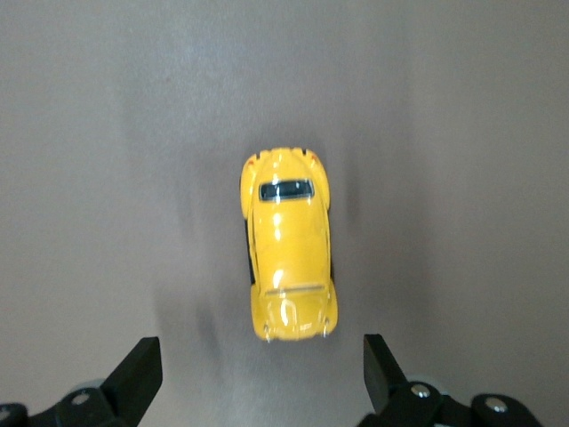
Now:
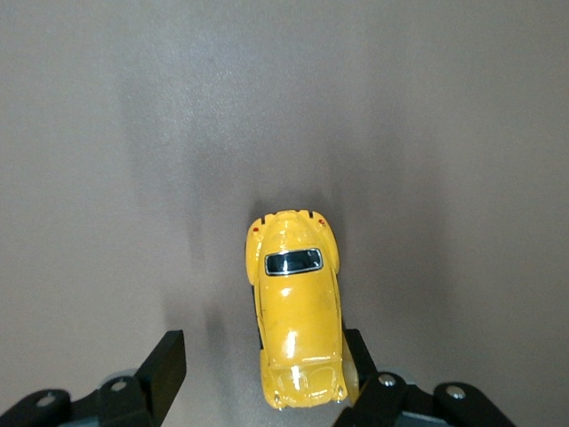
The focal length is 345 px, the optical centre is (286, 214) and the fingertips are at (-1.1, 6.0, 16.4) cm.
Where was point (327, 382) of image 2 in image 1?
[314, 315]
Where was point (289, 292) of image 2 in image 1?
[280, 216]
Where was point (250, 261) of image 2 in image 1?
[244, 194]
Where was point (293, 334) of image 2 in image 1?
[282, 257]
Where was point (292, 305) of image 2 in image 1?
[282, 229]
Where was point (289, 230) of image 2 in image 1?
[283, 162]
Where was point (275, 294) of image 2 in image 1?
[267, 219]
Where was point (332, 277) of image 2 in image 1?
[322, 210]
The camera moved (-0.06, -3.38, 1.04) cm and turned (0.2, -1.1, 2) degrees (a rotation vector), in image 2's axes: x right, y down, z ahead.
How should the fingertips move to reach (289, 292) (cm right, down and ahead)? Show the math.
Match in image 1: (280, 216)
Lens distortion: small
Corrected for the turn = (280, 216) rotated by (-0.2, 1.1, -2) degrees = (287, 217)
Disparity in y = 217 − 292 = -75 px
Pixels from centre = 217 − 214 = 3 px
Depth = (focal length × move down − pixels from centre × move ahead) ÷ disparity = (345 × (-3.38) − 3 × 1.04) ÷ (-75) = (-1166.1 − 3.12) ÷ (-75) = -1169.22 ÷ (-75) = 15.6 cm
Right of the camera = (x − centre x) × depth ÷ focal length = (289 − 286) × 15.6 ÷ 345 = 0.1 cm
Down from the camera = (y − centre y) × depth ÷ focal length = (292 − 214) × 15.6 ÷ 345 = 3.5 cm
From the fingertips = (right, down, depth) − fingertips = (0.1, 3.5, 15.6) − (-1.1, 6.0, 16.4) = (1.2, -2.5, -0.8) cm
Would closing now pinch that exact spot? no
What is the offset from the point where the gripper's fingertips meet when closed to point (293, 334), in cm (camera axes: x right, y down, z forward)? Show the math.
Match in image 1: (282, 257)
Lens distortion: small
Corrected for the turn = (282, 257) rotated by (-0.2, 1.1, -2) degrees = (290, 258)
Disparity in y = 258 − 334 = -76 px
Pixels from centre = 258 − 214 = 44 px
Depth = (focal length × move down − pixels from centre × move ahead) ÷ disparity = (345 × (-3.38) − 44 × 1.04) ÷ (-76) = (-1166.1 − 45.76) ÷ (-76) = -1211.86 ÷ (-76) = 15.9 cm
Right of the camera = (x − centre x) × depth ÷ focal length = (293 − 286) × 15.9 ÷ 345 = 0.3 cm
Down from the camera = (y − centre y) × depth ÷ focal length = (334 − 214) × 15.9 ÷ 345 = 5.5 cm
From the fingertips = (right, down, depth) − fingertips = (0.3, 5.5, 15.9) − (-1.1, 6.0, 16.4) = (1.4, -0.5, -0.5) cm
Would closing now pinch that exact spot? yes
